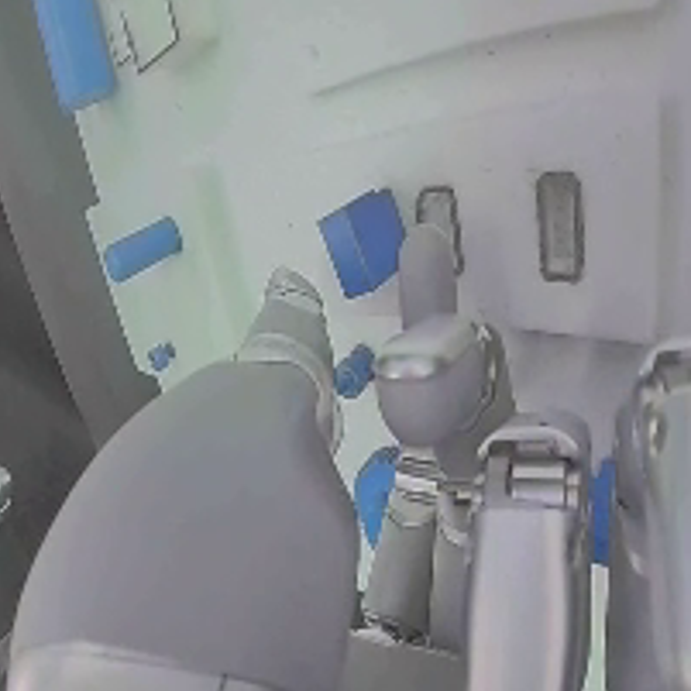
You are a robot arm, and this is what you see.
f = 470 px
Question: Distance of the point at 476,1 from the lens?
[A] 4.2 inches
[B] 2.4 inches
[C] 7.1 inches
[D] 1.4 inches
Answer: [A] 4.2 inches

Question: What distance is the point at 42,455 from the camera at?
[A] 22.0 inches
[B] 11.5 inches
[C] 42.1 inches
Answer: [C] 42.1 inches

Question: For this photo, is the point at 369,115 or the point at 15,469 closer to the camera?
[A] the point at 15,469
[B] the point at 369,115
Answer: [B] the point at 369,115

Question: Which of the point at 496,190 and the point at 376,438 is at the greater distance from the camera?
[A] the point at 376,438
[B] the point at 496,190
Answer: [A] the point at 376,438

